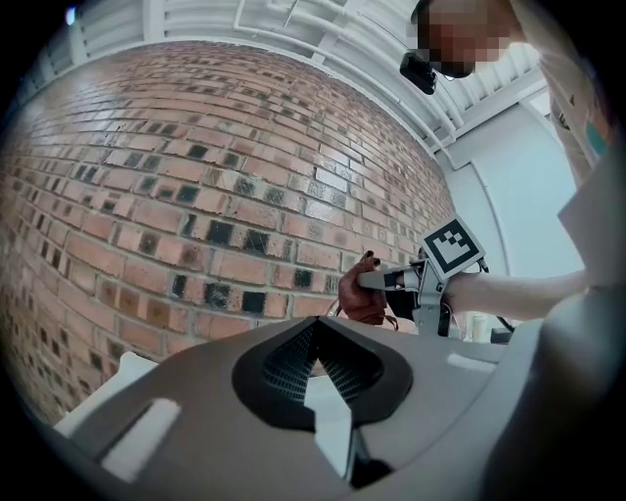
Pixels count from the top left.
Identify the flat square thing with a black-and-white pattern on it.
It is a fiducial marker, a printed tag that a camera can track.
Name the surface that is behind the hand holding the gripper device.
A brick wall
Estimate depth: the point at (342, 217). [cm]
41.7
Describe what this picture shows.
A fisheye view from a gripper shows its dark ribbed jaws in front of a brick wall, with a person with a blurred face leaning in at the right beside a second gripper device.
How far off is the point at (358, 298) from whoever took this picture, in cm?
23.9
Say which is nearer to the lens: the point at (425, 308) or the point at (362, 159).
point at (425, 308)
